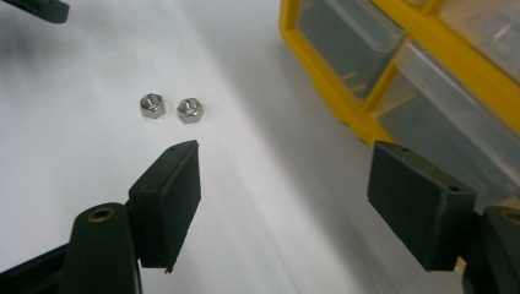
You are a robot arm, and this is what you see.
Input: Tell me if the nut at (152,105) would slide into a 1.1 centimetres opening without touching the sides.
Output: Nope.
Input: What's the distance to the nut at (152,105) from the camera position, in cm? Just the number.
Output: 26.2
